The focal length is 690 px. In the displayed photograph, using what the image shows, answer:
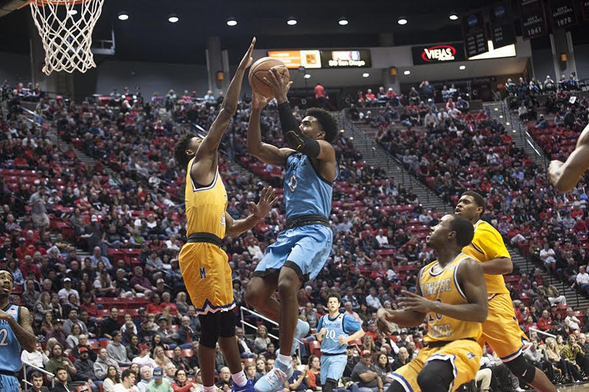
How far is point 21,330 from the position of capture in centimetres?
516

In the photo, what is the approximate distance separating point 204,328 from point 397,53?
99.5ft

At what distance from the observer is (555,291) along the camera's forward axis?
18.0 m

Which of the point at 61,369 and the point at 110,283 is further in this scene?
the point at 110,283

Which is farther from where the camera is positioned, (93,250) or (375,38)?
(375,38)

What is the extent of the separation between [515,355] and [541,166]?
20.8 meters

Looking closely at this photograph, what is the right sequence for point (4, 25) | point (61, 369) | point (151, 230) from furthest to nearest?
point (4, 25), point (151, 230), point (61, 369)

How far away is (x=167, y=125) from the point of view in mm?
23078

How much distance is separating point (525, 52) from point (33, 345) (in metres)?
33.4

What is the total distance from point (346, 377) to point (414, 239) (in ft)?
27.3

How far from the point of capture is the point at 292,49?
3322 cm

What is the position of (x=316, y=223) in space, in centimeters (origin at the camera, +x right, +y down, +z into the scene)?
(17, 22, 548)

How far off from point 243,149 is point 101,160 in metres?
5.33

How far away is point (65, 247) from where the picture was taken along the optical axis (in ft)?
44.8

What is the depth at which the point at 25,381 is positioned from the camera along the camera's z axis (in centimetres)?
916

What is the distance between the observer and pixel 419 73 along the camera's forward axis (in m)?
35.5

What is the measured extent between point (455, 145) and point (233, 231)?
21204mm

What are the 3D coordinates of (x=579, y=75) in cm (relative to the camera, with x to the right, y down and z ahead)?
(1481, -628, 3572)

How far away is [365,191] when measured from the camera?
2256 centimetres

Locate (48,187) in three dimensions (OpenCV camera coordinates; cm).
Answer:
(-575, -21, 1603)

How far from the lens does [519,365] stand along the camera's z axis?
5754 millimetres

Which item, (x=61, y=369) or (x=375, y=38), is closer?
(x=61, y=369)

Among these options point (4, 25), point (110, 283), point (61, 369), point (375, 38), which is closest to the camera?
point (61, 369)
